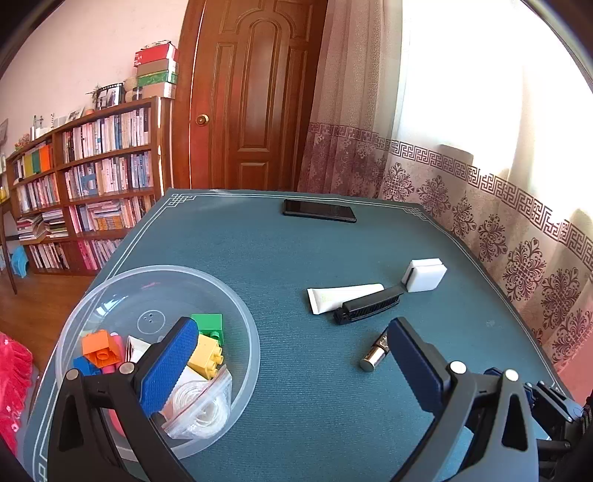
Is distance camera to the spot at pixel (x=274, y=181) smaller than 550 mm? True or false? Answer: False
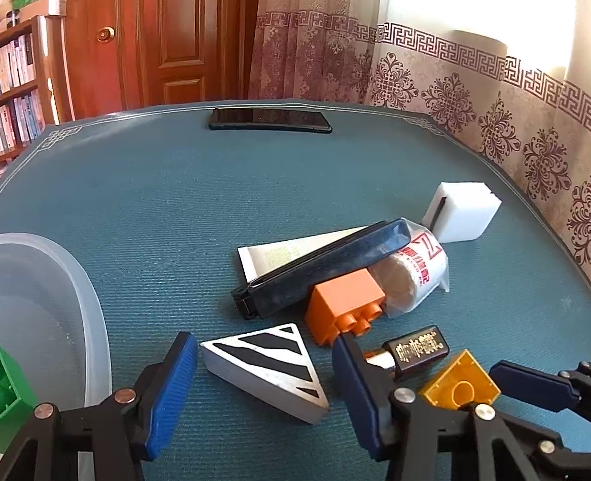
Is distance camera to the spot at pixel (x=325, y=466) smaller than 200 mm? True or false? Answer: True
